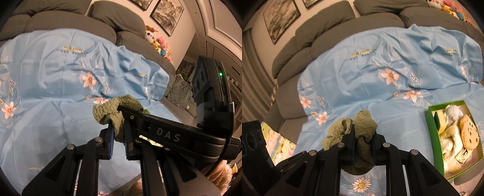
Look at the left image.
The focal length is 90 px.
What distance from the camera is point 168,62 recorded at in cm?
120.1

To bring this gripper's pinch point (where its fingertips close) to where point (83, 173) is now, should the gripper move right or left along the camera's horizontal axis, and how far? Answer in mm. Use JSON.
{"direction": "left", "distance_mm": 23}

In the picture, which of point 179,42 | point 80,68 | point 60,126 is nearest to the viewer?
point 60,126

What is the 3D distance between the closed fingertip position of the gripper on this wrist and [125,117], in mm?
20

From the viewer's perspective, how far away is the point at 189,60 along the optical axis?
329.0cm

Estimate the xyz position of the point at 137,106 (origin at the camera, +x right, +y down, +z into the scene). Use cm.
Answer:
(2.3, 1.0, 12.7)

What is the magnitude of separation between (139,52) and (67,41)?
618 mm

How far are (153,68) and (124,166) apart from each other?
0.747m

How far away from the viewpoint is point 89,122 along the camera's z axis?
38.8cm

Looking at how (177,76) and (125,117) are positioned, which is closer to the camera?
(125,117)

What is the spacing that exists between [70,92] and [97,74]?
0.566ft

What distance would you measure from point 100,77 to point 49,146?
0.404 meters

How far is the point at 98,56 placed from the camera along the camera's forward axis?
439 millimetres

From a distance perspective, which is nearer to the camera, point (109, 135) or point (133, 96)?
point (109, 135)

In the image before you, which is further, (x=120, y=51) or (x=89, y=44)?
(x=120, y=51)

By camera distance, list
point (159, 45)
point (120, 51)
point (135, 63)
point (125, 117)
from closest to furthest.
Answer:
point (125, 117) → point (120, 51) → point (135, 63) → point (159, 45)

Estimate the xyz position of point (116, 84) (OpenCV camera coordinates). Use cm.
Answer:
(-2.9, -8.4, 55.6)

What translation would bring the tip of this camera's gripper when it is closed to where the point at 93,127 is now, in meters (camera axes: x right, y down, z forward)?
(-0.119, 0.086, 0.245)

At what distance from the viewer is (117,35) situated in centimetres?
62.1

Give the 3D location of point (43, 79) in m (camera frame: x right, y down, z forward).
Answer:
(-0.355, -0.090, 0.308)

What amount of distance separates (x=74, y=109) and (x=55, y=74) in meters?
0.193

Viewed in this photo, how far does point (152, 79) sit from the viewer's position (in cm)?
76.0

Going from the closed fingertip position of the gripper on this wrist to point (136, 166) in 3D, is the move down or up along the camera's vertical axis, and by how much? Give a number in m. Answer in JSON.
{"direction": "down", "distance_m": 0.232}

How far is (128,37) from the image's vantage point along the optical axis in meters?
0.642

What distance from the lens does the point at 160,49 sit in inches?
41.94

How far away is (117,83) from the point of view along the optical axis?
0.552 metres

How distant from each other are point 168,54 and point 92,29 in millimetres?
1231
